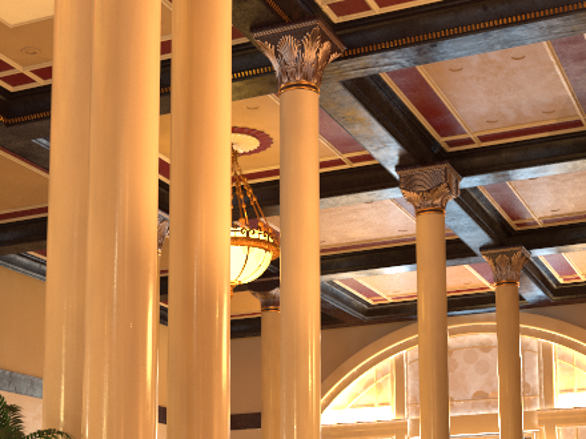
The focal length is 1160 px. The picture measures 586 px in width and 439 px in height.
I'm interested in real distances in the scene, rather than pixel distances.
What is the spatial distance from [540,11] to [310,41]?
2.04 metres

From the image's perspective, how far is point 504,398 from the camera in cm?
1717

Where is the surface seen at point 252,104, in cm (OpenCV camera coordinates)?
(-45, -124, 1306)

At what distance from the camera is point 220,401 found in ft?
20.5

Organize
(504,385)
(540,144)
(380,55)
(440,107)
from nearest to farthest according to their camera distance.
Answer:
(380,55) → (440,107) → (540,144) → (504,385)

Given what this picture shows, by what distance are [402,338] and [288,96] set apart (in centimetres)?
1299

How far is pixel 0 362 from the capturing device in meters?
18.4

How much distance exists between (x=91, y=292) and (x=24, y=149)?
8094 mm

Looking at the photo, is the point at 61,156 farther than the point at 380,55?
No

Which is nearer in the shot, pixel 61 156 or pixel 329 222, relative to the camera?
pixel 61 156

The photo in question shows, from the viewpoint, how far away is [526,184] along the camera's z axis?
52.0 feet

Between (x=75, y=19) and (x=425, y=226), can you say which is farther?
(x=425, y=226)

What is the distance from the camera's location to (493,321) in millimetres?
22169

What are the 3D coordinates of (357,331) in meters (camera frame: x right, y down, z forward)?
(1.37, 2.30, 23.54)

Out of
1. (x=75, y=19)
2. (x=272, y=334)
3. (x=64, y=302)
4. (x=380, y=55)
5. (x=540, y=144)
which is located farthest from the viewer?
(x=272, y=334)

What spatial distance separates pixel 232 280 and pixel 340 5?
12.6 ft

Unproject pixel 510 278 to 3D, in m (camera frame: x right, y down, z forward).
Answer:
(3.34, 0.92, 17.65)

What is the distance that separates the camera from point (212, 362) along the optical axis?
6.28m

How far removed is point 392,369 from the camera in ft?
75.1

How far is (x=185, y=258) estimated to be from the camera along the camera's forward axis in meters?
6.44

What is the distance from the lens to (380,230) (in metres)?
17.9

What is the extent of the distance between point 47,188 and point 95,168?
10.1 m

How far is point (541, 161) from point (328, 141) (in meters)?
2.58
